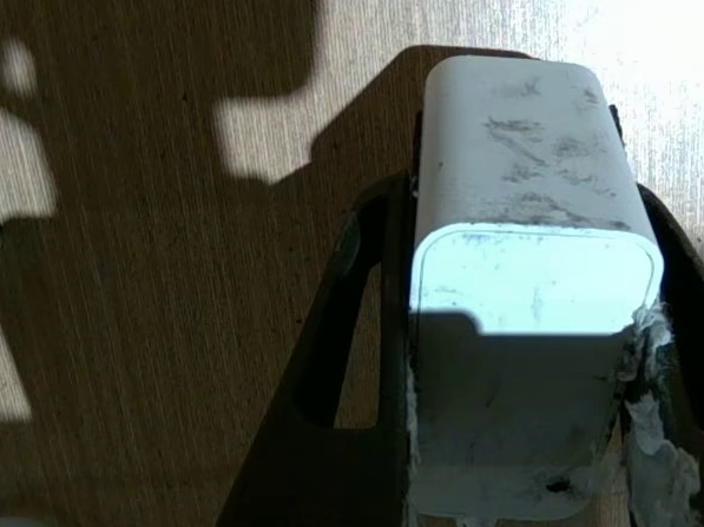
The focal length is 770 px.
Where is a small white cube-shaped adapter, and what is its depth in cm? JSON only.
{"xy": [534, 256], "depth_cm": 9.3}
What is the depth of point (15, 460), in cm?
16.9
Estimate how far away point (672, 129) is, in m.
0.146
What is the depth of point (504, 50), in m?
0.143
